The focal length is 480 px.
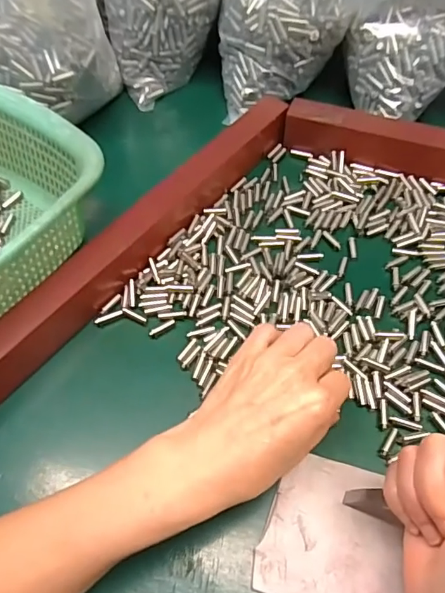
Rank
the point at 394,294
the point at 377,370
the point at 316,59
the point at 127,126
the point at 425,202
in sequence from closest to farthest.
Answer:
1. the point at 377,370
2. the point at 394,294
3. the point at 425,202
4. the point at 316,59
5. the point at 127,126

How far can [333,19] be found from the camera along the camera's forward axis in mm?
444

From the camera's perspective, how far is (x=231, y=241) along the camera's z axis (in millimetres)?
404

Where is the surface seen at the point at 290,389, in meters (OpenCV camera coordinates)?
(0.036, 0.052, 0.256)

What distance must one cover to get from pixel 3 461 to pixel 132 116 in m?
0.381

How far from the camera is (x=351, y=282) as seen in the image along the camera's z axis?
0.380m

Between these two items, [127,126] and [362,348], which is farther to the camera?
[127,126]

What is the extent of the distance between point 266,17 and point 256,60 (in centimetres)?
3.5

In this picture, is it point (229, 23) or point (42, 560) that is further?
point (229, 23)

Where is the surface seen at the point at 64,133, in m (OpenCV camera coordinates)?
(-0.114, -0.115, 0.366)

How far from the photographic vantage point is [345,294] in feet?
1.221

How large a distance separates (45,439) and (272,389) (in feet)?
0.556

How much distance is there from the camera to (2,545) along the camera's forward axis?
8.69 inches

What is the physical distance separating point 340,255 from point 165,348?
16.0cm

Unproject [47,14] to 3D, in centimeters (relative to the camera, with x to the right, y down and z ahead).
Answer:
(-15.2, -23.9, 44.8)

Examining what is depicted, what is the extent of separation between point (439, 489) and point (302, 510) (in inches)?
3.67

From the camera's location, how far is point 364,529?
0.272 m

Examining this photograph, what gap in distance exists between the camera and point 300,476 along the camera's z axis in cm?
29.3

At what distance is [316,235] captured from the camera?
1.336ft

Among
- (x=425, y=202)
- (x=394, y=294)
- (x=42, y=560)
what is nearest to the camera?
(x=42, y=560)

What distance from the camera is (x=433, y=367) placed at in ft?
1.091

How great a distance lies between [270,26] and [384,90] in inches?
4.49

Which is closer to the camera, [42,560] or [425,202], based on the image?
[42,560]
